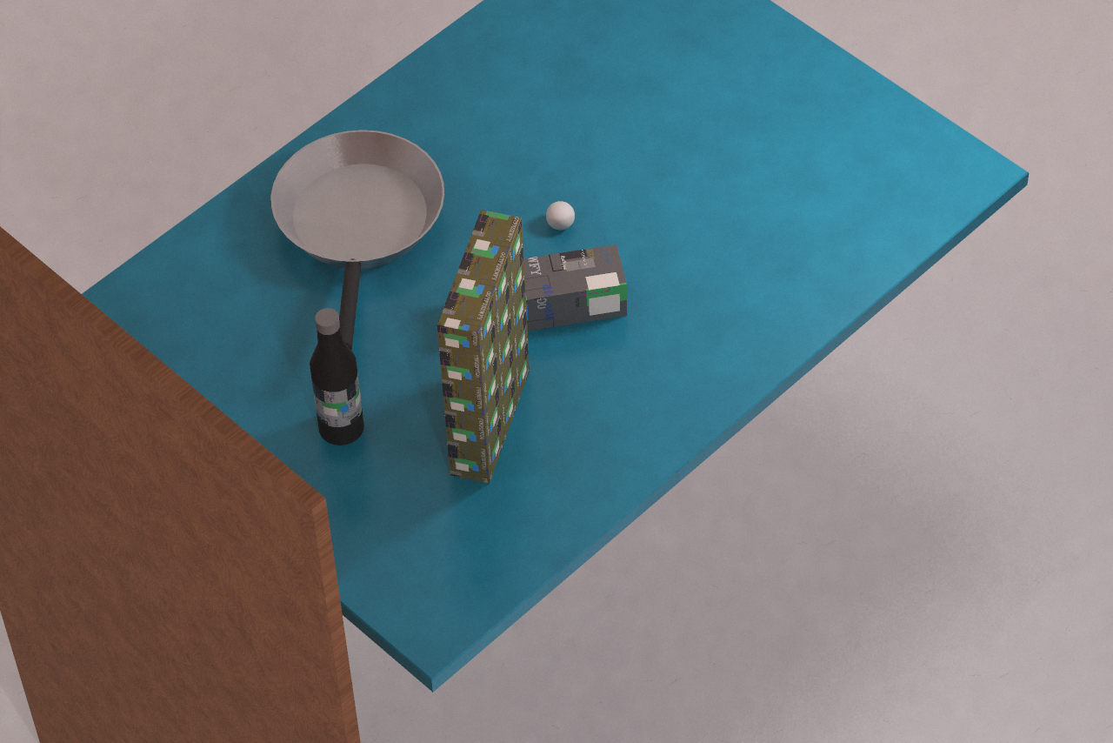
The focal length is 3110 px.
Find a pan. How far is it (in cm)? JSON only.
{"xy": [357, 204], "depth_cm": 433.2}
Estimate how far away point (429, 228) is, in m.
4.248
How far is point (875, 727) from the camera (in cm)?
487.7
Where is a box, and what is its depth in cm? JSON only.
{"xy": [484, 345], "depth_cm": 383.8}
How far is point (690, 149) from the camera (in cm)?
438.5
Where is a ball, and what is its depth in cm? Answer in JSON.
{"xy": [560, 215], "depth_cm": 427.0}
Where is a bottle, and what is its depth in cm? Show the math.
Location: (336, 383)
Endpoints: (311, 379), (358, 373)
Size in the image = sqrt((358 - 311)^2 + (379 - 373)^2) = 47 px
Physical size ≈ 6.0 cm
Distance from the camera = focal length * physical size / size in the image = 3110 * 6.0 / 47 = 397.0 cm
